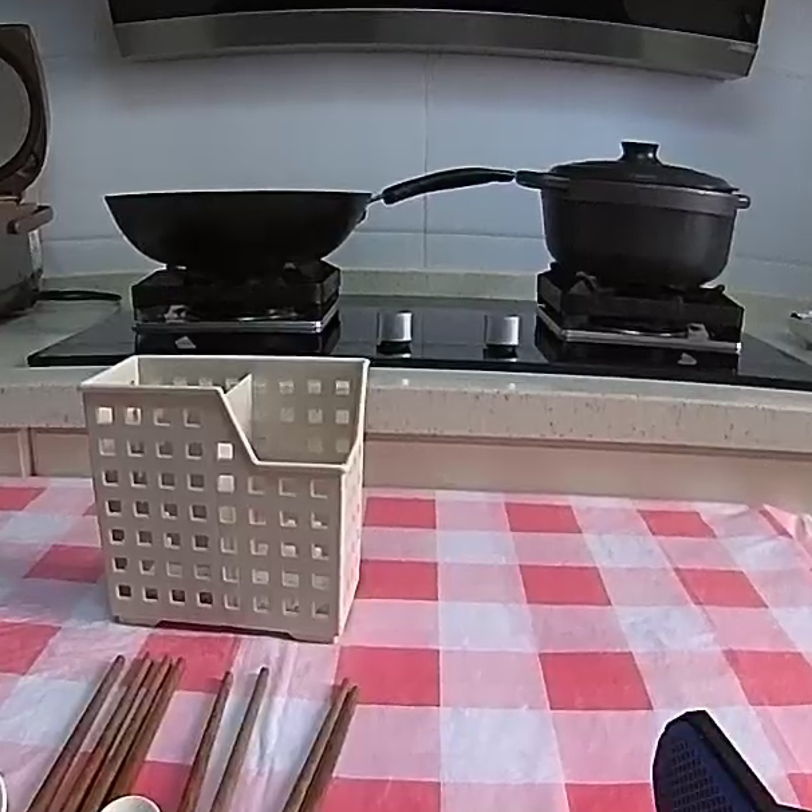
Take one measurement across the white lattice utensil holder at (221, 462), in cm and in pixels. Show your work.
Real size ≈ 16.2 cm
Opposite edges: (213, 626), (225, 357)
Size in the image = √((225 - 213)² + (626 - 357)²) = 269 px
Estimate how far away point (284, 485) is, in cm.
43.6
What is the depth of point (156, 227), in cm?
84.6
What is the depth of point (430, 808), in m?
0.335
